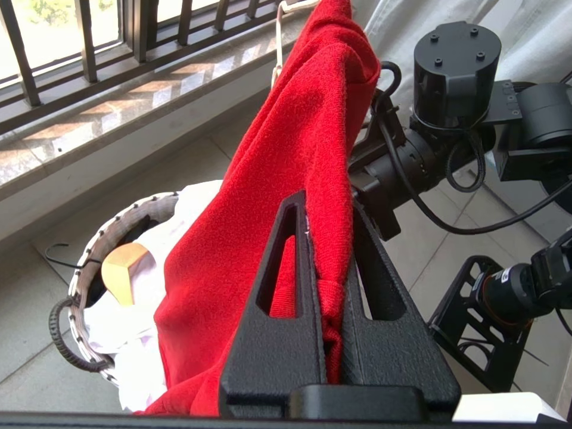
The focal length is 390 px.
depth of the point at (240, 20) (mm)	1114
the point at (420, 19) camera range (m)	0.81
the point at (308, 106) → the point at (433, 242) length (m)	1.36
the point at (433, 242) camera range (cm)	138
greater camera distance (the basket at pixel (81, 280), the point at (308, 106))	basket at pixel (81, 280)
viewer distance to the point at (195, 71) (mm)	1035
